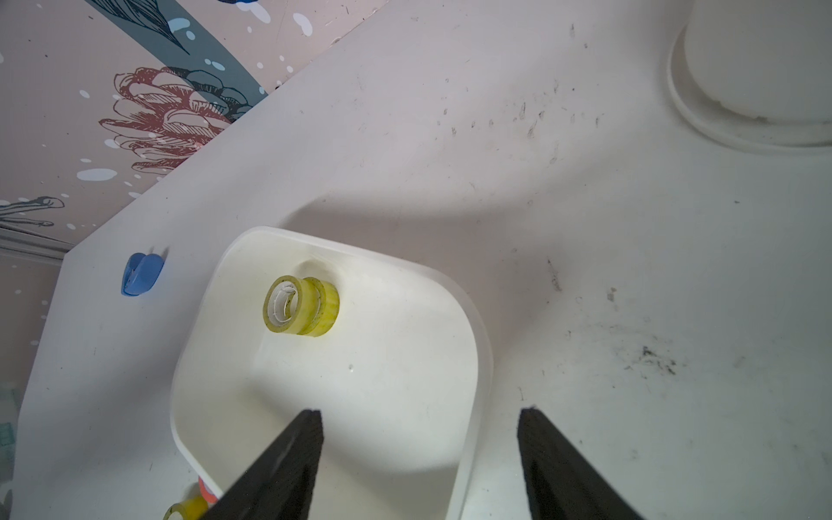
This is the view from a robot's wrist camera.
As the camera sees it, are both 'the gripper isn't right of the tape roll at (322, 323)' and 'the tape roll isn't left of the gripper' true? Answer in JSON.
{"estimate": "no"}
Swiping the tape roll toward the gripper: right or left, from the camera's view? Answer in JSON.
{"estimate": "right"}
